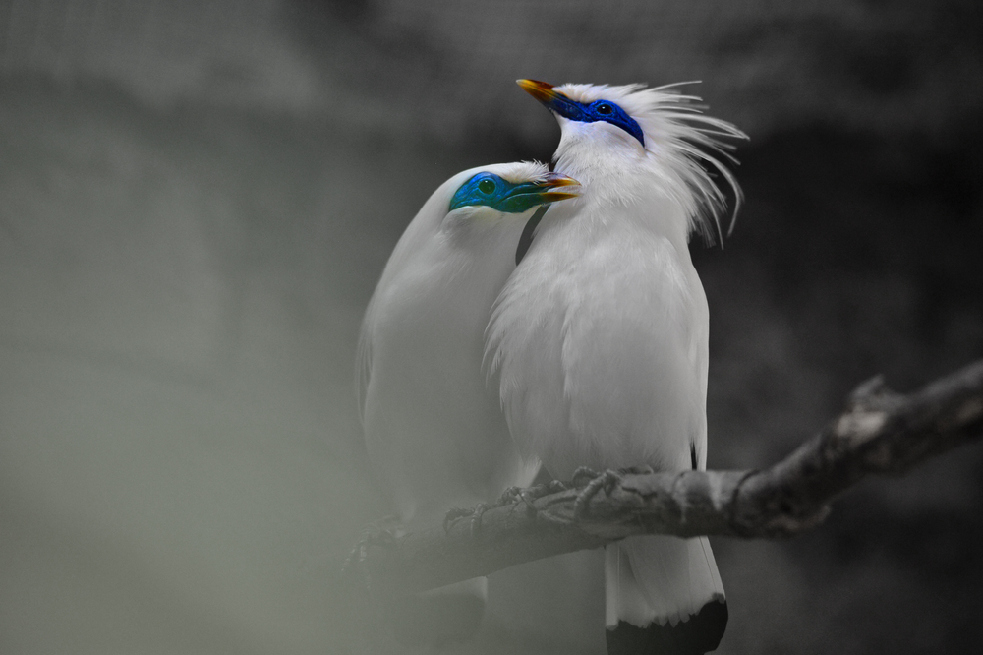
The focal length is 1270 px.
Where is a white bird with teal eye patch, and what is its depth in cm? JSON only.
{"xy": [443, 371], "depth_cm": 48.8}
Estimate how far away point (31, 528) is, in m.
0.509
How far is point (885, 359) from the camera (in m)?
0.586
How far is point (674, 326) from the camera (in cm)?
46.1
